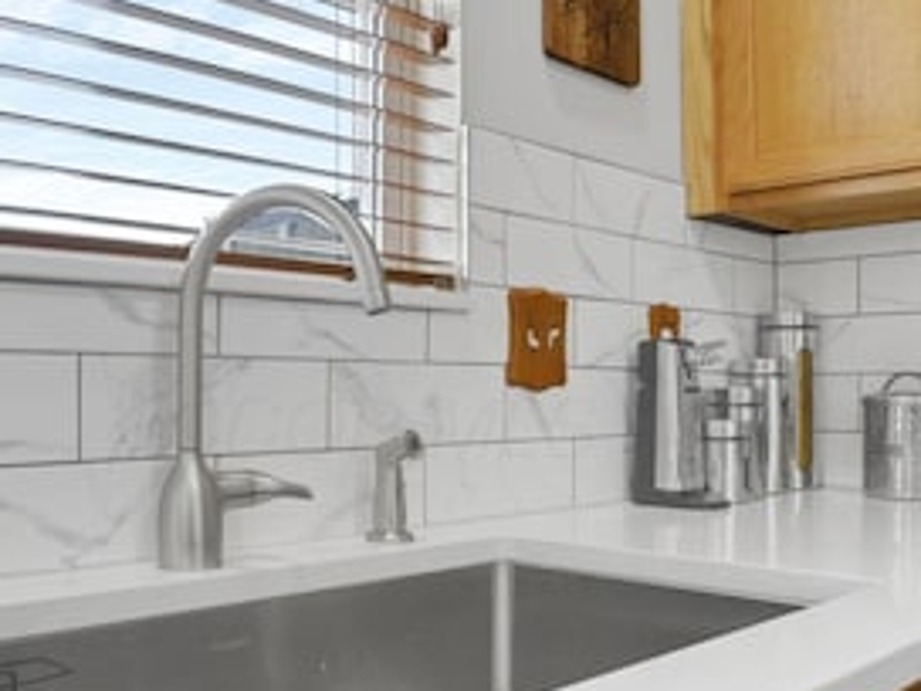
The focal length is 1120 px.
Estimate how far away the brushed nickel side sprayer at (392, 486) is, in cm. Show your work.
Edges: (401, 431), (389, 543)
Physical size ≈ 12.9 cm
Size in the image = √((401 - 389)² + (543 - 431)²) = 113 px
Distance = focal length × physical size / size in the image = 1120 × 12.9 / 113 = 127.9 cm
